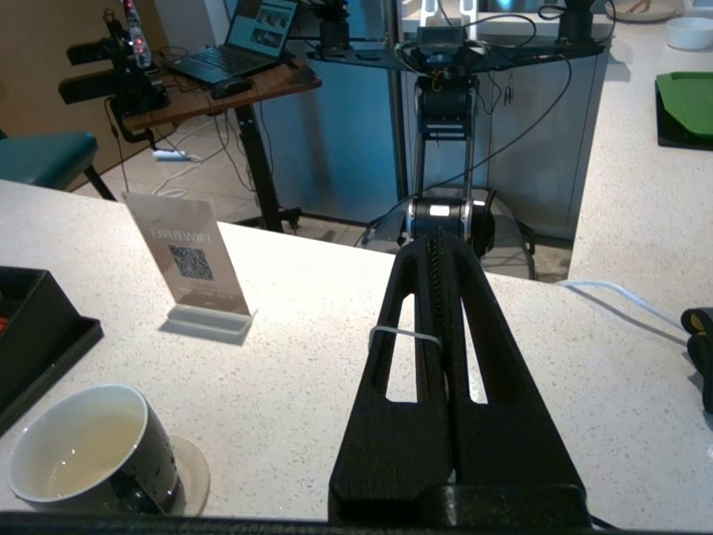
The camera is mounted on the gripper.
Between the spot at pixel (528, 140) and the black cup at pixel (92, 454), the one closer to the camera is the black cup at pixel (92, 454).
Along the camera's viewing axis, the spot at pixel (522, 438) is 7.4 centimetres out.
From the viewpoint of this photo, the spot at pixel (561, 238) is 164.8 centimetres away.
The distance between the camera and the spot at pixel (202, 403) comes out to 47.3 centimetres.
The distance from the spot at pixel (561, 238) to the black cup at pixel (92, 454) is 159.1 centimetres.
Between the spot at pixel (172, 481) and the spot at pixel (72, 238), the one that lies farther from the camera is the spot at pixel (72, 238).
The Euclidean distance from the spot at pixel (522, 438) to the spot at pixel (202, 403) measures 44.6 centimetres.
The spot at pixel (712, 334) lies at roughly 37.8 centimetres from the camera.
